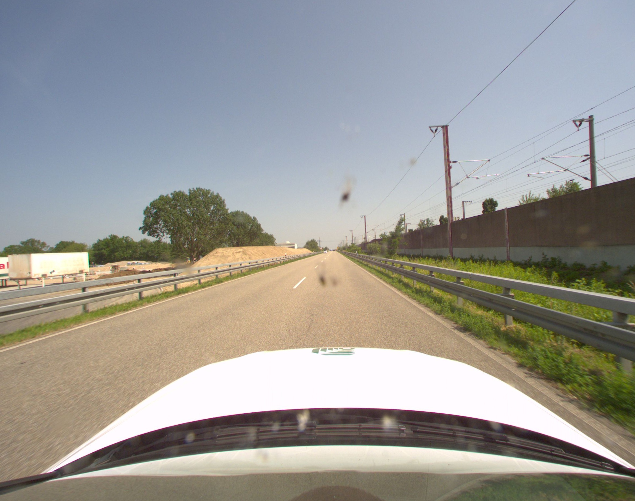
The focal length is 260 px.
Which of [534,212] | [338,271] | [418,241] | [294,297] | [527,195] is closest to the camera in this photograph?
[294,297]

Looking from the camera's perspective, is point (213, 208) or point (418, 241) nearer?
point (418, 241)

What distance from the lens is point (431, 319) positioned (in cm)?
558

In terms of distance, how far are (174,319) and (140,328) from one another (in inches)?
27.5

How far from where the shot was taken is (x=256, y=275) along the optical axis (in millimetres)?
17461

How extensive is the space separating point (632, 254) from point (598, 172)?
1950 centimetres

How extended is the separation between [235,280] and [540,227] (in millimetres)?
15775

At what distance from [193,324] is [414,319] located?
186 inches

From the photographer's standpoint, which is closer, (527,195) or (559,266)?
(559,266)

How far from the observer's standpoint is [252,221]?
62688mm

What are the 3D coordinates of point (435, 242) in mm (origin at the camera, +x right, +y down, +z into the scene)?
(11786, -838, 25863)

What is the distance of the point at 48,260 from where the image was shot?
111 ft

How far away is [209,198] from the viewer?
37.8 metres

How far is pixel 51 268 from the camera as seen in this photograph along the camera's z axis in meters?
34.3

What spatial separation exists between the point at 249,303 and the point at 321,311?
96.1 inches

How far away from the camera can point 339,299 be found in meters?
8.03

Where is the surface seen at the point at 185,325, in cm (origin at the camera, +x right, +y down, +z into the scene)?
(-278, 156, 573)

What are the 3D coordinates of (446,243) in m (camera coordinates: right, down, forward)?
(11.59, -0.63, 23.21)

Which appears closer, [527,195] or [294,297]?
[294,297]

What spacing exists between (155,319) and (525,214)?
16522 millimetres

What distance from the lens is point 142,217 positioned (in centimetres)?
3631

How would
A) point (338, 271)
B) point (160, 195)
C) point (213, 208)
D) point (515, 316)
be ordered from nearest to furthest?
point (515, 316) < point (338, 271) < point (160, 195) < point (213, 208)

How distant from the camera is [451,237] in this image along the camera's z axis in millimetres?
22063
